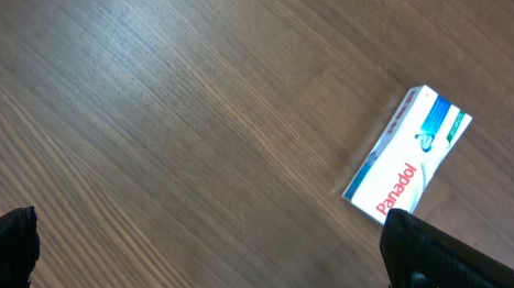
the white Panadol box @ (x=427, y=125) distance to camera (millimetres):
300
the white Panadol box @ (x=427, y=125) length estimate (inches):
4.7
